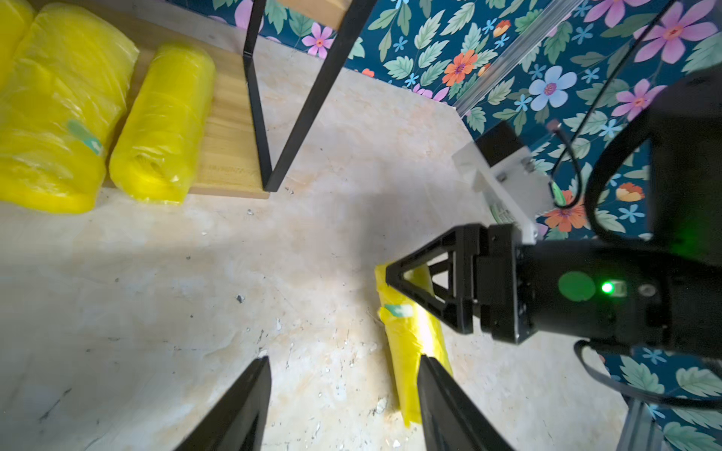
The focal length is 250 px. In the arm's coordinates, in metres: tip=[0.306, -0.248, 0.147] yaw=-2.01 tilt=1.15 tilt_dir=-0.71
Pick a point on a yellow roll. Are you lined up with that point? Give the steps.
Yellow roll: pixel (154, 158)
Spot straight below the gripper: (260, 392)
Offset right in the picture ≈ -0.110 m
Offset up in the picture ≈ 0.123 m
Picture right, in the arm's axes = (cos(yaw), sin(yaw)) = (cos(-2.01), sin(-2.01)) = (-0.425, -0.905)
Picture up, in the arm's axes = (-sin(yaw), cos(yaw)) = (0.905, -0.425)
Move = offset right · picture right + offset up · picture up = -0.110 · (-0.425, -0.905) + 0.123 · (0.905, -0.425) = (0.158, 0.047) m
New position = tip + move = (0.306, -0.248) + (0.158, 0.047) = (0.464, -0.201) m
Length of the move = √(0.158² + 0.047²) = 0.165 m
Lined up (within 0.02 m)? 0.165 ≥ 0.02, so no
